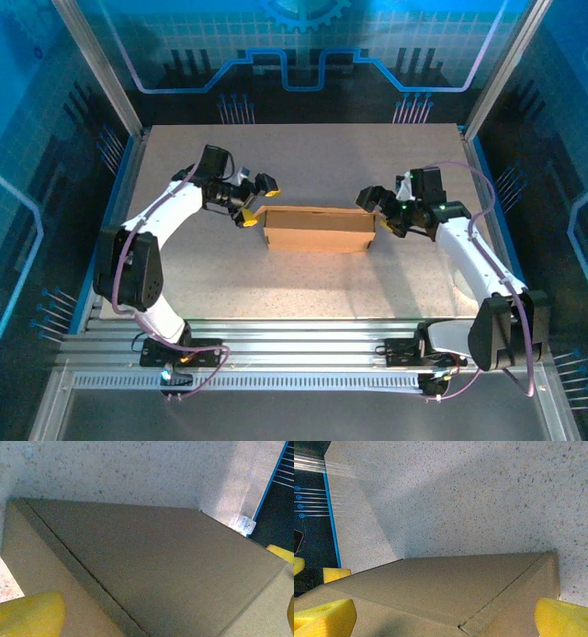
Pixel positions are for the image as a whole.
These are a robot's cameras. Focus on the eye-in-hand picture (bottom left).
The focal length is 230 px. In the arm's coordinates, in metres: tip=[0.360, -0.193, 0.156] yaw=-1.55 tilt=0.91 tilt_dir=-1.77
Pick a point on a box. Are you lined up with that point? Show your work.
Box: pixel (160, 556)
Spot straight below the gripper: (26, 494)
Error right in the picture ≈ 0.045 m
Error up in the picture ≈ -0.043 m
Picture right, in the arm's axes = (cos(yaw), sin(yaw)) = (cos(-1.55), sin(-1.55)) = (0.021, -1.000)
Picture up, in the arm's axes = (-sin(yaw), cos(yaw)) = (1.000, 0.021)
Move = error right · picture right + error up · picture up = 0.045 · (0.021, -1.000) + (-0.043) · (1.000, 0.021) = (-0.042, -0.046) m
Target = tip + move = (0.360, -0.193) + (-0.042, -0.046) = (0.318, -0.239) m
Length of the move = √((-0.042)² + (-0.046)²) = 0.062 m
Lined up (within 0.02 m)? 0.062 ≥ 0.02, so no
